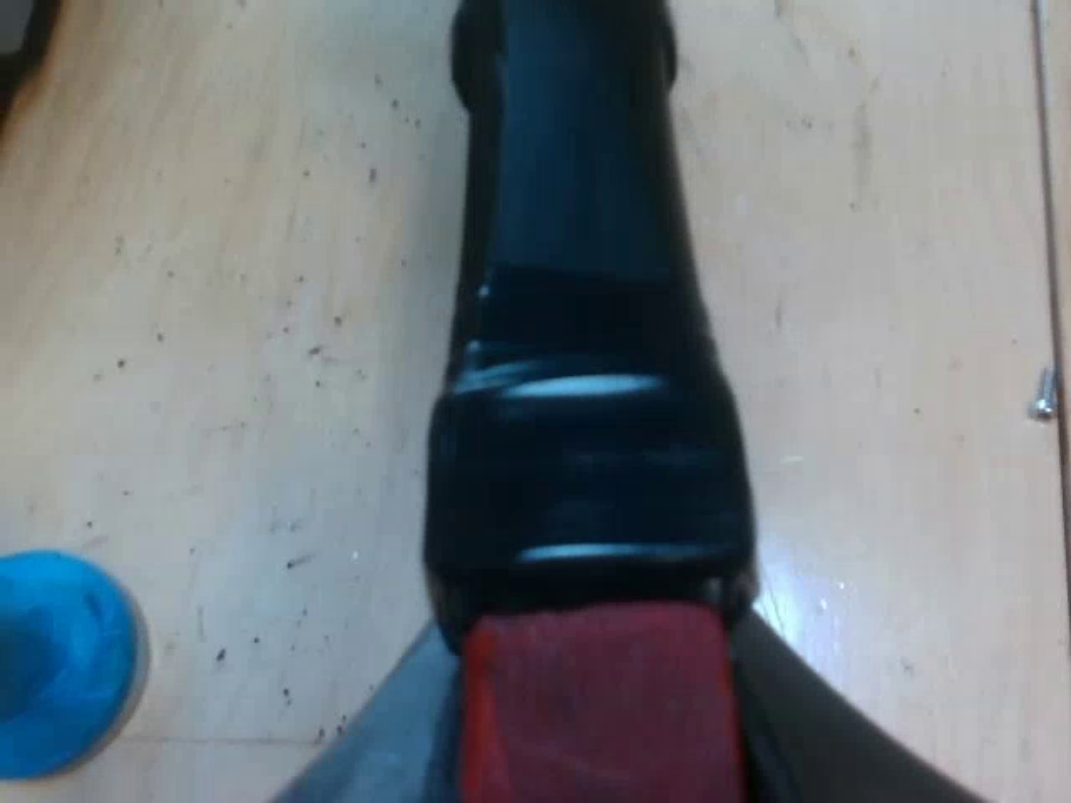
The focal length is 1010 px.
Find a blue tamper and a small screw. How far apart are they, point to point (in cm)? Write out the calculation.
Blue tamper: at (59, 661), depth ≈ 21.9 cm
Small screw: at (1043, 398), depth ≈ 24.3 cm
Offset in the image plane ≈ 22.9 cm
Depth offset = 24.3 - 21.9 = 2.4 cm
Straight-line distance = sqrt(offset in the image plane^2 + depth offset^2) = sqrt(22.9^2 + 2.4^2) = 23.0 cm
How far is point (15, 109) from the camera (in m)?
0.291
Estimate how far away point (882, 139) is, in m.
0.269
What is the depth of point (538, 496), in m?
0.086
